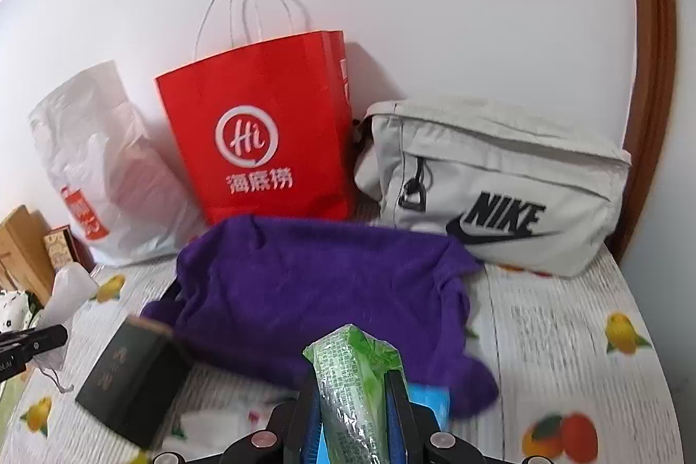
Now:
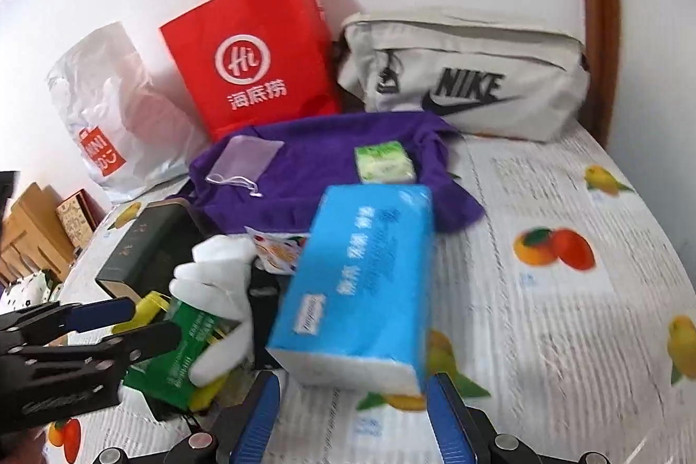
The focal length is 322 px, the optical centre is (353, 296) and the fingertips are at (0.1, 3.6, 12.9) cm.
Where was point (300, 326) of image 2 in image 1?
out of view
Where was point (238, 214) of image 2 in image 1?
[228, 354]
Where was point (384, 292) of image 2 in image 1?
out of view
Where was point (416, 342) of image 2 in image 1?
out of view
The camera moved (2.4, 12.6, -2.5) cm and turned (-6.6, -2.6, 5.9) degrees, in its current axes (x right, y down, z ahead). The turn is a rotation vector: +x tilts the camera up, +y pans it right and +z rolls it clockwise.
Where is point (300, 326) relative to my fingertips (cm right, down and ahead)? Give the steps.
Match in image 1: out of view, so can't triangulate
Estimated depth ~ 18.7 cm
Right of the camera = (x - centre x) * depth / focal length = (300 - 353) * 18.7 / 322 = -3.1 cm
Down from the camera = (y - centre y) * depth / focal length = (326 - 296) * 18.7 / 322 = 1.7 cm
Offset = (right, down, depth) - fingertips = (-3.1, 1.7, 18.7) - (0.1, 3.6, 12.9) = (-3.2, -1.9, 5.8) cm
Would the fingertips close on that exact spot? no
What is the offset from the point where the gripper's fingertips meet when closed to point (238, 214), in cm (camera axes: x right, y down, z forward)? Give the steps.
Match in image 1: (228, 354)
Lens distortion: too large to triangulate
Estimated depth ~ 32.4 cm
Right of the camera ~ -12.4 cm
Down from the camera ~ -8.9 cm
Offset = (right, down, depth) - fingertips = (-12.4, -8.9, 32.4) - (0.1, 3.6, 12.9) = (-12.5, -12.5, 19.5) cm
Would the fingertips close on that exact spot? no
